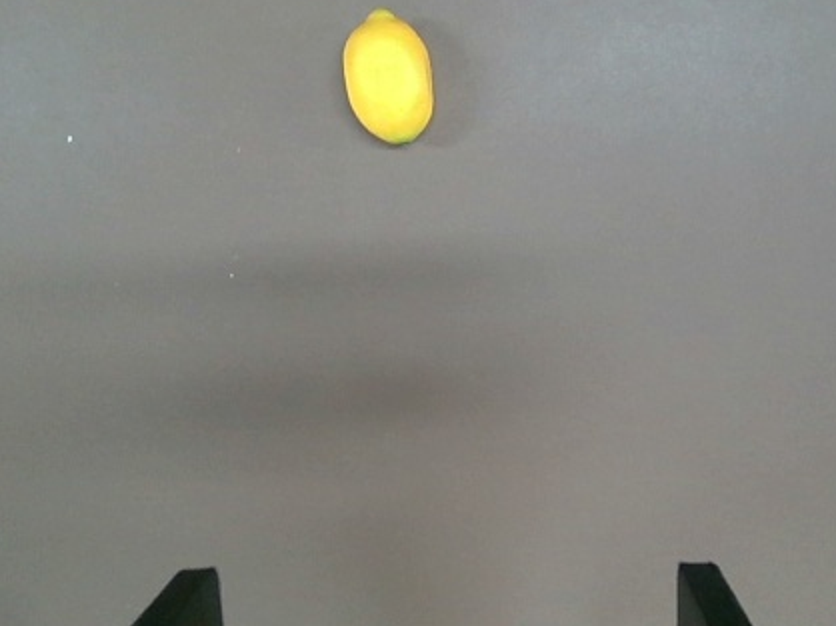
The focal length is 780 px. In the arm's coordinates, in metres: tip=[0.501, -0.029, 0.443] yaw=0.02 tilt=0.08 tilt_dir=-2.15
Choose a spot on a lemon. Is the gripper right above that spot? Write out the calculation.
Lemon: pixel (387, 55)
Going straight down, the gripper lands at: (508, 266)
Offset right in the image ≈ -0.079 m
Offset up in the image ≈ 0.155 m
Image right, in the arm's axes = (cos(yaw), sin(yaw)) = (cos(0.02), sin(0.02)) = (1.000, 0.020)
Image up, in the arm's axes = (-sin(yaw), cos(yaw)) = (-0.020, 1.000)
Move = offset right * image right + offset up * image up = -0.079 * (1.000, 0.020) + 0.155 * (-0.020, 1.000) = (-0.082, 0.153) m
Goal = tip + move = (0.501, -0.029) + (-0.082, 0.153) = (0.419, 0.124) m
Distance to move = sqrt((-0.082)^2 + 0.153^2) = 0.174 m
Lined up (within 0.02 m)? 0.174 >= 0.02, so no
